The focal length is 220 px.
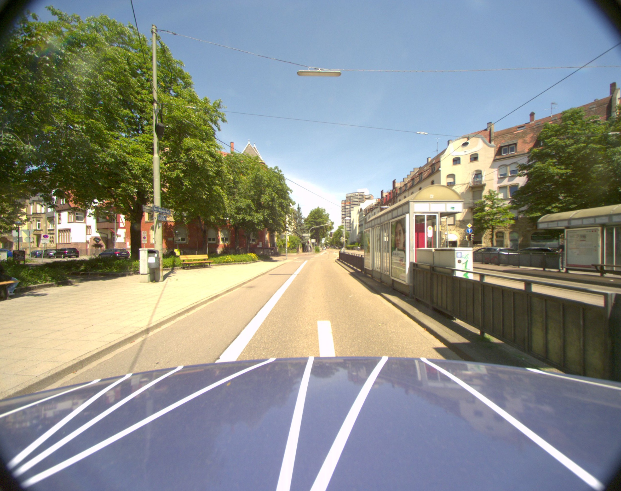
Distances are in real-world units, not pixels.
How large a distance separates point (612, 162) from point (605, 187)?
1998 millimetres

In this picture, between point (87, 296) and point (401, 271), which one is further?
point (87, 296)

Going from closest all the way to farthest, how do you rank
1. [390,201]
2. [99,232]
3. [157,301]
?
[157,301] < [99,232] < [390,201]

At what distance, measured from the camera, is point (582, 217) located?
29.3 feet

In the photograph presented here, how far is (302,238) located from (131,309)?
50908 mm

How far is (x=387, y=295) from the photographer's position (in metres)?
6.87

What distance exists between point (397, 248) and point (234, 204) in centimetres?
1664

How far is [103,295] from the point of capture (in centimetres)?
676

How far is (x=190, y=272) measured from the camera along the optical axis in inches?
499

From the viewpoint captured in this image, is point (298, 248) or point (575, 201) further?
point (298, 248)

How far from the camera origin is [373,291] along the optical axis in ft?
24.9

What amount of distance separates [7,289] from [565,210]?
31.6 m

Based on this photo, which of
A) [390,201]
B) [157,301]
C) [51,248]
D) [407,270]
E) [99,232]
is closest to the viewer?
[407,270]

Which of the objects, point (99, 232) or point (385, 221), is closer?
point (385, 221)

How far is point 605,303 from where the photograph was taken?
606cm

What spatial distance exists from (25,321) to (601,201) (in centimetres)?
3306

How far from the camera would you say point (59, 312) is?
514cm

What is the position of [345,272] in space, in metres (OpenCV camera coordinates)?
(2.11, 1.55, 13.72)

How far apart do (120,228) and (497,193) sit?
63.9 m

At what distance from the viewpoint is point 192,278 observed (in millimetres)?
10584

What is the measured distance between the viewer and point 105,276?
33.2 ft

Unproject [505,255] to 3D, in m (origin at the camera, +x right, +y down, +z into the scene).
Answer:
(12.44, 0.48, 14.01)

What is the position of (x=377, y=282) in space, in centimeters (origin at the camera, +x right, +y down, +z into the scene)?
(261, 136, 867)
